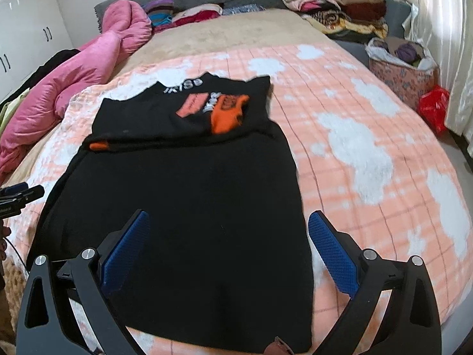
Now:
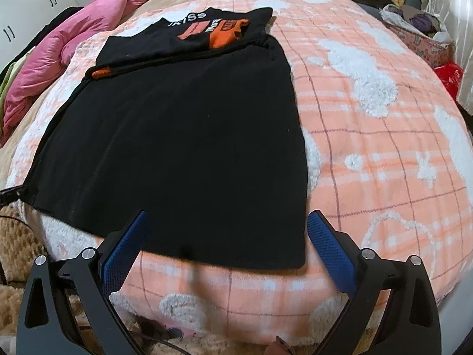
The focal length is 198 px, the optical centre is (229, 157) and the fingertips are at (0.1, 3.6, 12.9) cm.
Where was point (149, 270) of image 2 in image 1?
[180, 354]
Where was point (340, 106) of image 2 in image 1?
[342, 204]
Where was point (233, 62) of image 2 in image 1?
[239, 157]
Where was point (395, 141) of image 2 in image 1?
[389, 226]
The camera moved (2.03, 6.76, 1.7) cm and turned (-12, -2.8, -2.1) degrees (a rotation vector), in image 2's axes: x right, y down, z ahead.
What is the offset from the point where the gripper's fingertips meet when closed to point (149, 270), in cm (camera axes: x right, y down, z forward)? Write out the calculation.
Match in image 1: (180, 354)
Lens distortion: too large to triangulate
Depth by eye: about 13.9 cm
Right of the camera: about -6.8 cm
Down from the camera: about 9.6 cm
From the fingertips = (right, down, depth) - fingertips = (-6.8, 9.6, 13.9) - (0.1, 3.6, 12.9) = (-6.9, 6.0, 1.0) cm
Between the fingers? no
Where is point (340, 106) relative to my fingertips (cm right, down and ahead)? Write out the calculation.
Match in image 1: (342, 204)
Lens distortion: too large to triangulate
Depth by eye: about 17.1 cm
Right of the camera: about 11.2 cm
Down from the camera: about -5.1 cm
From the fingertips = (right, down, depth) - fingertips = (11.2, -5.1, 17.1) - (0.1, 3.6, 12.9) = (11.1, -8.7, 4.2) cm
Between the fingers? no
